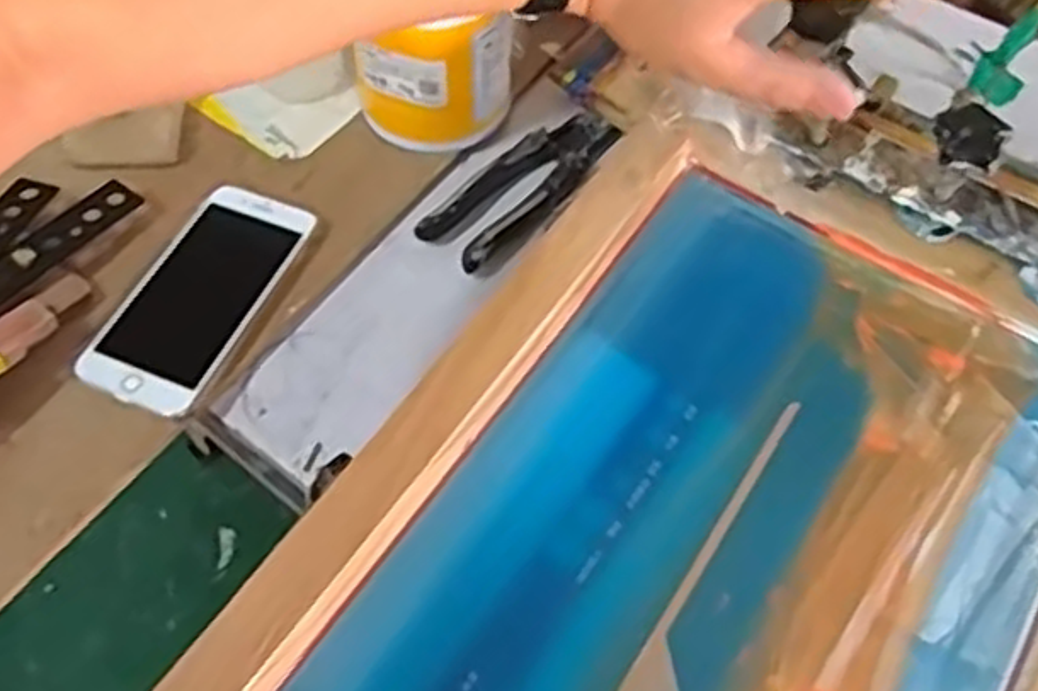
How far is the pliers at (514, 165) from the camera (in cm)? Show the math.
Edge pixels: (436, 243), (596, 114)
True span parallel to the image plane ≈ 13.8 cm
Span in pixels = sqrt((596 - 436)^2 + (243 - 114)^2) = 206 px
Focal length ≈ 1020 px
Depth = focal length * true span / span in pixels = 1020 * 13.8 / 206 = 68.3 cm
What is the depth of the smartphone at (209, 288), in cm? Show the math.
Edge pixels: (267, 196), (119, 402)
True span parallel to the image plane ≈ 15.3 cm
Span in pixels = sqrt((267 - 119)^2 + (402 - 196)^2) = 254 px
Depth = focal length * true span / span in pixels = 1020 * 15.3 / 254 = 61.4 cm
